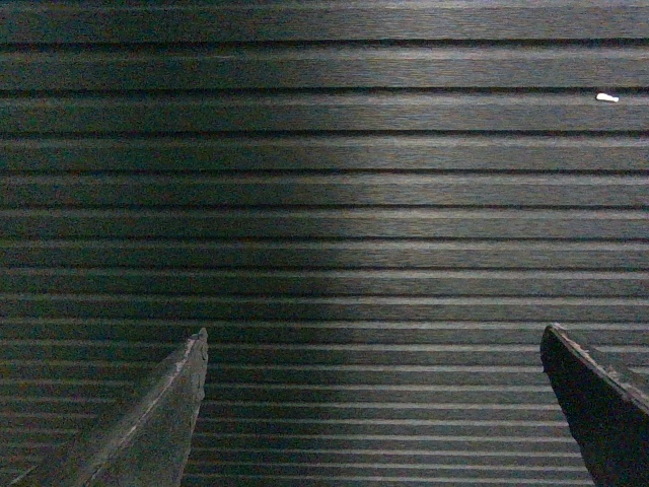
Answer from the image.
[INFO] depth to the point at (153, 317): 12.1 in
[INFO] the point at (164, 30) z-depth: 8.3 in
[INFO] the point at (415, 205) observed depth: 10.2 in
